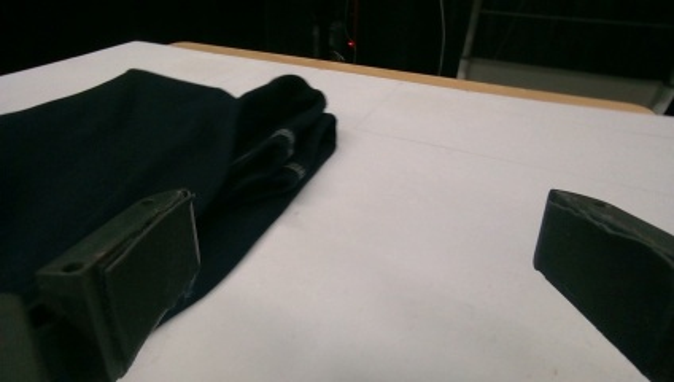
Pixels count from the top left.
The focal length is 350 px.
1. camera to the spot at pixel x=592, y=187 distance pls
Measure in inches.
roughly 9.9 inches
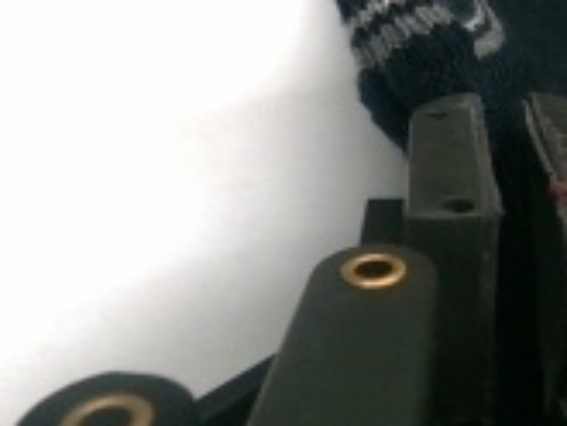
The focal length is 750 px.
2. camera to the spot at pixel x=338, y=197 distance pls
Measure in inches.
roughly 7.0 inches
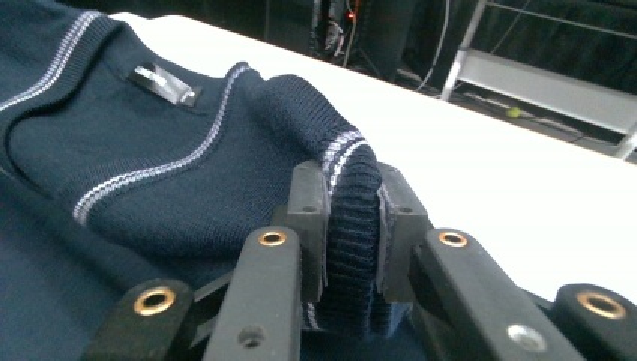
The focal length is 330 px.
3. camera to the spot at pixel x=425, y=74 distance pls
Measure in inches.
roughly 66.7 inches
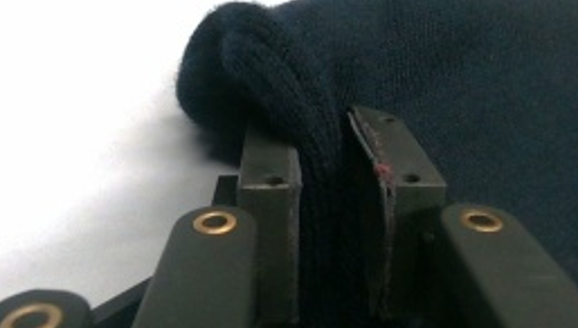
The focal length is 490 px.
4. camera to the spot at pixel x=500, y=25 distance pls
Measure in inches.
roughly 5.5 inches
